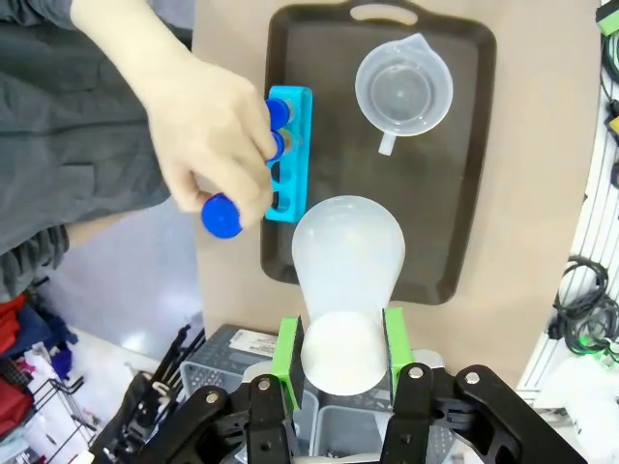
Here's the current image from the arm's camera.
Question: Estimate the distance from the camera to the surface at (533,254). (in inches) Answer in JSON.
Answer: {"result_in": 17.8}

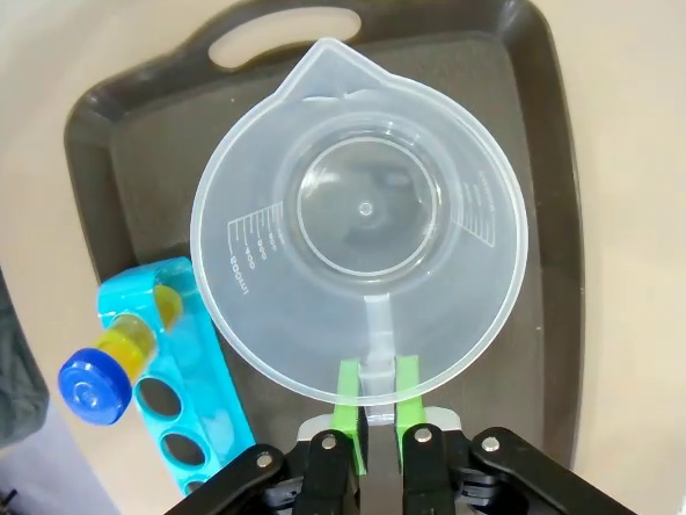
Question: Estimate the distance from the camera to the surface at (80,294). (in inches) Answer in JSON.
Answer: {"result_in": 10.5}

